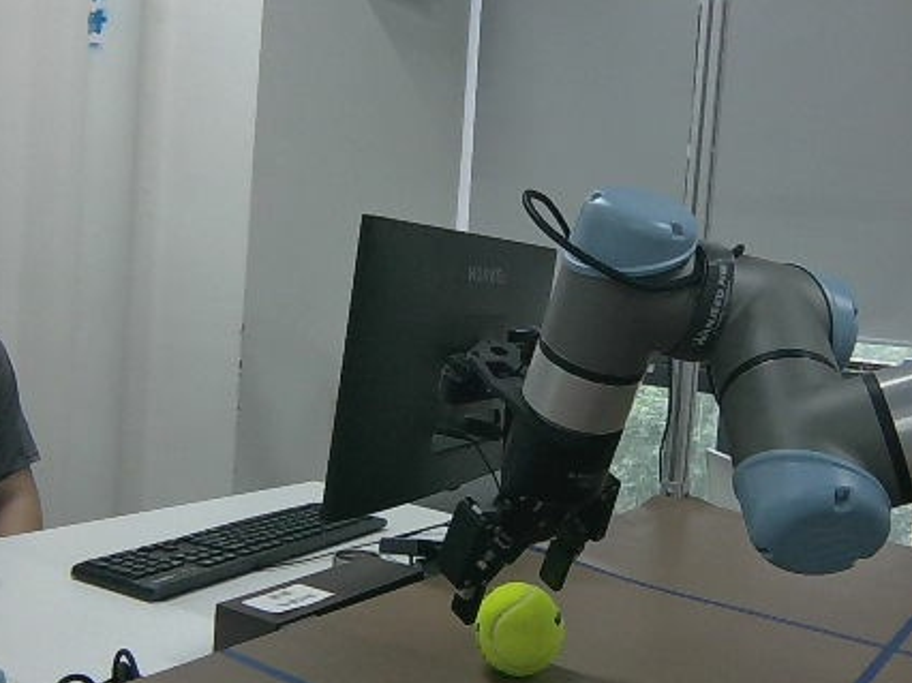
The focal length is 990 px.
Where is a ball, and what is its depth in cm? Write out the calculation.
Pixel: (521, 630)
Endpoints: (520, 583), (520, 675)
Size in pixels = 675 − 583 = 92 px
Physical size ≈ 6.6 cm
Distance = focal length × physical size ÷ size in pixels = 990 × 6.6 ÷ 92 = 71.0 cm
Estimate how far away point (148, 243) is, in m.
2.465
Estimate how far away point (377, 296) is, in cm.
101.5
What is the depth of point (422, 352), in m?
1.120
